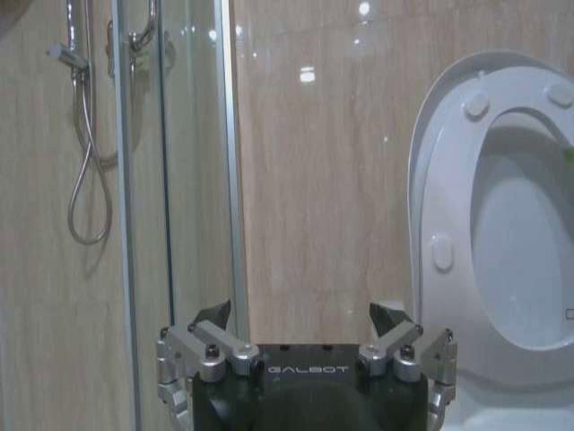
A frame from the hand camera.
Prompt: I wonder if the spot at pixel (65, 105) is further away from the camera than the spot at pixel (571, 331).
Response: Yes.

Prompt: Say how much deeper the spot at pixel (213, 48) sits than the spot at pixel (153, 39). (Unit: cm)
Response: In this image, the spot at pixel (213, 48) is behind the spot at pixel (153, 39) by roughly 33.3 centimetres.

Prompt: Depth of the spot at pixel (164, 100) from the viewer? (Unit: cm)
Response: Looking through the camera, the spot at pixel (164, 100) is about 49.3 centimetres away.

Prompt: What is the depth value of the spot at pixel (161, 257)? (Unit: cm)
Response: The depth of the spot at pixel (161, 257) is 44.8 centimetres.

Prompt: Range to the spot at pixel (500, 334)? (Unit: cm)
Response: Judging by eye, the spot at pixel (500, 334) is 45.8 centimetres from the camera.

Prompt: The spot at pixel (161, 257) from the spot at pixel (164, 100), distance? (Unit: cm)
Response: The spot at pixel (161, 257) and the spot at pixel (164, 100) sit about 20.1 centimetres from each other.

